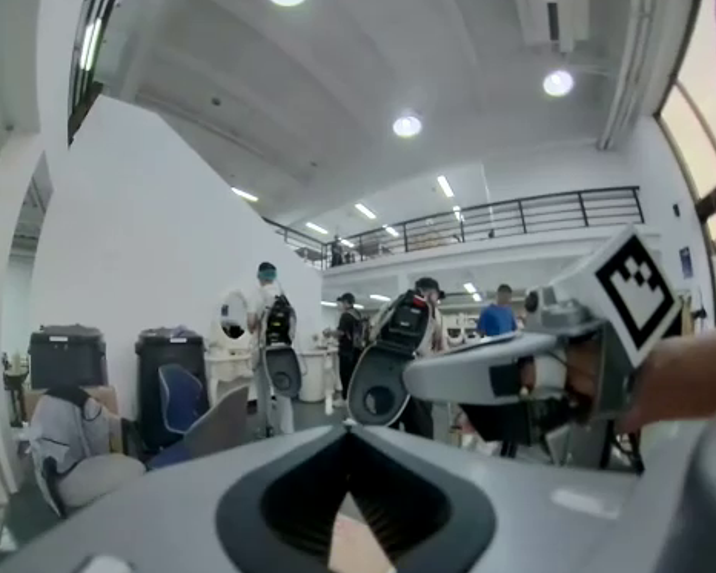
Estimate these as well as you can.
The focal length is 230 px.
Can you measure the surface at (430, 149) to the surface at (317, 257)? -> 4.61 m.
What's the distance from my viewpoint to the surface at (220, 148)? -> 5.52 m.
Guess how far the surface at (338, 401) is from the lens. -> 3.33 m.
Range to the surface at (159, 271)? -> 2.06 m.
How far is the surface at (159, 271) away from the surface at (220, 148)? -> 5.39 m.
